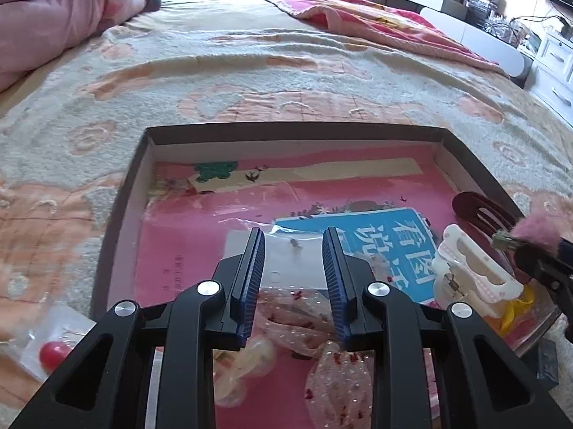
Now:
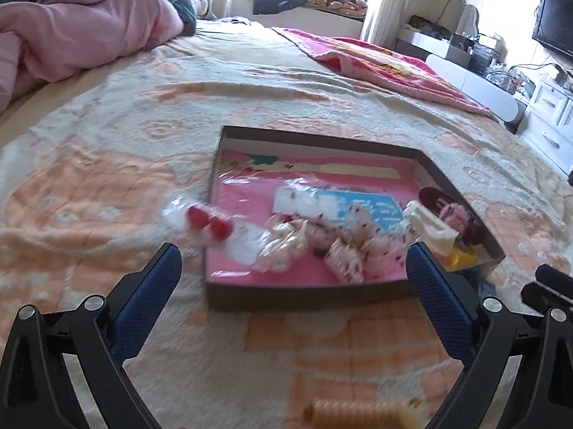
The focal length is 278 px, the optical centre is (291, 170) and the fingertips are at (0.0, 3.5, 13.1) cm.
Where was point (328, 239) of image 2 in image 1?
[312, 340]
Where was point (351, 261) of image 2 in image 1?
[353, 395]
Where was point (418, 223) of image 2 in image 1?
[465, 276]
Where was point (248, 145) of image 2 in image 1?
[190, 151]
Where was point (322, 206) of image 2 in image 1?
[303, 261]
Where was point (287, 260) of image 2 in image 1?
[241, 388]
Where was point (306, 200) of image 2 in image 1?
[276, 255]
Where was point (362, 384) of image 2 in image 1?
out of view
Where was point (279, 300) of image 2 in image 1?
out of view
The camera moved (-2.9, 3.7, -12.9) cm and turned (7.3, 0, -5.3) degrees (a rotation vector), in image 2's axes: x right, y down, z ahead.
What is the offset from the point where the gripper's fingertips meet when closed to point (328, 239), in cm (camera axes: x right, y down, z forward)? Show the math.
Same point in image 1: (312, 340)
Lens distortion: too large to triangulate
Depth by eye ≈ 23.0 cm
Right of the camera ≈ 3.1 cm
Down from the camera ≈ 5.9 cm
Offset = (right, down, depth) − fingertips = (3.1, 5.9, 23.0) − (0.0, 3.5, 13.1) = (3.1, 2.4, 9.9) cm
Between the fingers? no
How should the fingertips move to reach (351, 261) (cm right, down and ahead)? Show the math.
Same point in image 1: (353, 395)
Lens distortion: too large to triangulate
Depth by eye ≈ 20.1 cm
Right of the camera ≈ 4.6 cm
Down from the camera ≈ 6.9 cm
Offset = (right, down, depth) − fingertips = (4.6, 6.9, 20.1) − (0.0, 3.5, 13.1) = (4.6, 3.4, 7.0) cm
Between the fingers? no
